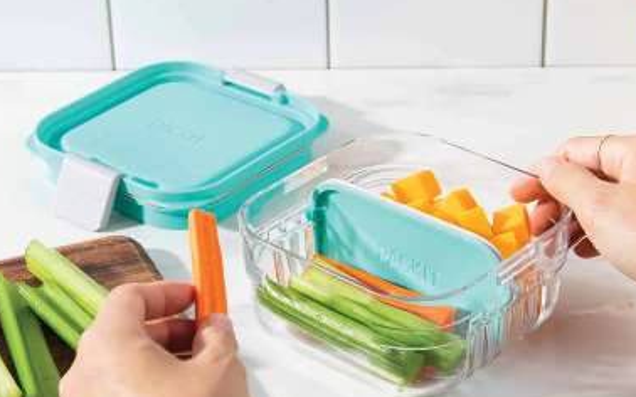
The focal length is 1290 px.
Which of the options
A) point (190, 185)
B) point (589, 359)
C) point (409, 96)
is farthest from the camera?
point (409, 96)

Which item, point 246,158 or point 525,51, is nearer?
point 246,158

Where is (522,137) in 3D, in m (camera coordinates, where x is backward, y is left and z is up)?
(-1.13, -0.18, 0.05)

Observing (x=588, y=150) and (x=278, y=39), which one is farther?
(x=278, y=39)

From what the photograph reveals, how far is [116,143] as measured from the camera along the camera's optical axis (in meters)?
1.07

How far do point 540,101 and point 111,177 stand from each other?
424 millimetres

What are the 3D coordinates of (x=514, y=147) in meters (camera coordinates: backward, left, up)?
(-1.11, -0.17, 0.04)

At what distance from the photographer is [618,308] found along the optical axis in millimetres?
877

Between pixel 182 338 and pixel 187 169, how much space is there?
28 cm

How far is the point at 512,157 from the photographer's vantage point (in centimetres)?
109

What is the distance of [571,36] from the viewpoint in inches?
49.1

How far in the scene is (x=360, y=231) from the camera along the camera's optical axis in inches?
34.2

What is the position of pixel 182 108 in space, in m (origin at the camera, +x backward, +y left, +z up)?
(-1.12, 0.12, 0.08)

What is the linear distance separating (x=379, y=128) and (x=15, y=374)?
1.49 feet

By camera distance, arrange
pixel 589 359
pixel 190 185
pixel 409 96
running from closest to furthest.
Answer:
pixel 589 359 → pixel 190 185 → pixel 409 96

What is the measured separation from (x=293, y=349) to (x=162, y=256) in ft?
0.55

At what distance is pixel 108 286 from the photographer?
907 millimetres

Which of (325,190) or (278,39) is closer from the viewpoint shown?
(325,190)

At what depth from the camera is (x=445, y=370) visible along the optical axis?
2.57 ft

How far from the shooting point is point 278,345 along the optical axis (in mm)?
856

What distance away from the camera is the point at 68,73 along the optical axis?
4.18 feet

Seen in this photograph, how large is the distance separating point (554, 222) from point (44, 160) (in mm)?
427

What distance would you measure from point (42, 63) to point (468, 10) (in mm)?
416
